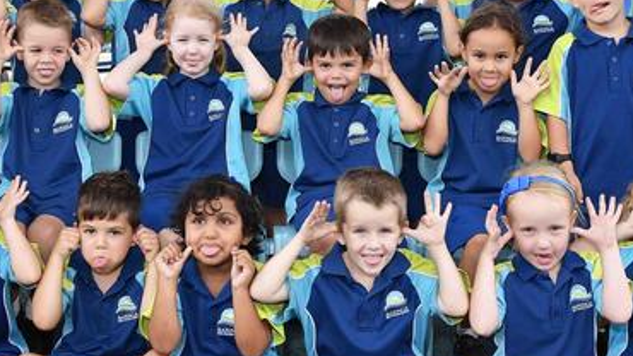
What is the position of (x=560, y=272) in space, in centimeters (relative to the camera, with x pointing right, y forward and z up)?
(66, 287, -26)

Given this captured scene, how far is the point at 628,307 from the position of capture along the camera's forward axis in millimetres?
2858

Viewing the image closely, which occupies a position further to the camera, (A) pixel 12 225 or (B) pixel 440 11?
(B) pixel 440 11

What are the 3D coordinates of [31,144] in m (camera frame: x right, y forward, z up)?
(-0.98, 3.47, 0.11)

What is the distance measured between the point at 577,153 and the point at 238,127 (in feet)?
3.76

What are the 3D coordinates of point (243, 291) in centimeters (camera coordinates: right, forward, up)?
(-20, 280, -31)

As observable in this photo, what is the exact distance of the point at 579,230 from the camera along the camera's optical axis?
2.86 m

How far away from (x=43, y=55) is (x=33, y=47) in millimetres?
46

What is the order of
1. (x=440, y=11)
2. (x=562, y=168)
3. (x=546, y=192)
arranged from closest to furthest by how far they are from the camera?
(x=546, y=192) < (x=562, y=168) < (x=440, y=11)

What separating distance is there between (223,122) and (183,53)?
0.90 feet

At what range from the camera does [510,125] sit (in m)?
3.50

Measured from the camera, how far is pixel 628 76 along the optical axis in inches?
135

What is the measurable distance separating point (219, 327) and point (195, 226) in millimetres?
290

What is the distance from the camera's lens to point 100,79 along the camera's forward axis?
136 inches

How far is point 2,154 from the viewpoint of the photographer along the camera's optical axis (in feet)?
11.5

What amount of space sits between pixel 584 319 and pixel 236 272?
3.14 feet

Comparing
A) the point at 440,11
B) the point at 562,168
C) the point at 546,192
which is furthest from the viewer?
the point at 440,11

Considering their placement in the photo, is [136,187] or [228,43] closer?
[136,187]

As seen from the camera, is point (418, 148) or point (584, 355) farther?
point (418, 148)

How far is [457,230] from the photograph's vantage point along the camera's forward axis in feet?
10.9

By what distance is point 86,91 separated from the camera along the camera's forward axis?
339 centimetres

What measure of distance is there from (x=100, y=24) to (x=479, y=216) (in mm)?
1759

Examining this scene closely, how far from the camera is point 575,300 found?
2865 mm
